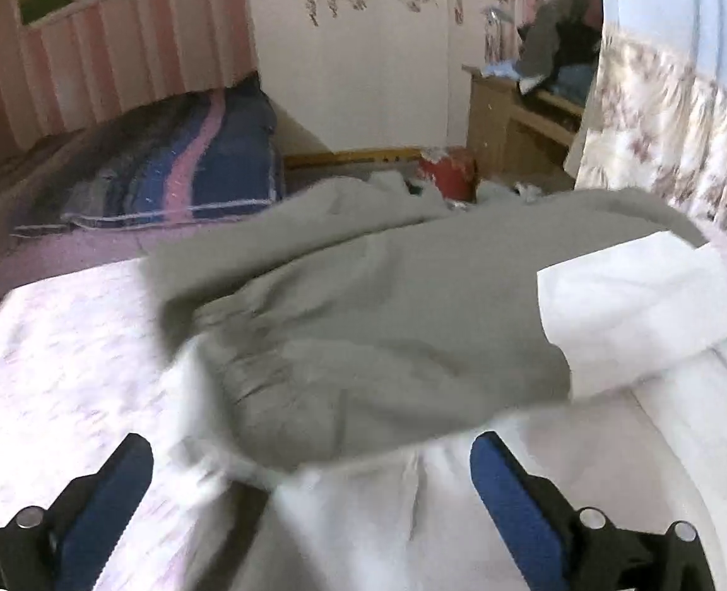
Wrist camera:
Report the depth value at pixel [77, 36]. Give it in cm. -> 185cm
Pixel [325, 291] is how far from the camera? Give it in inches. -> 8in
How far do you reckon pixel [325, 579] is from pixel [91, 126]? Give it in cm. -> 306cm
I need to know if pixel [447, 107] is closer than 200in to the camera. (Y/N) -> Y
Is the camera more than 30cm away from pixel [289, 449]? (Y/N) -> N
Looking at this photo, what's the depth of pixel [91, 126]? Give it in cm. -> 210cm
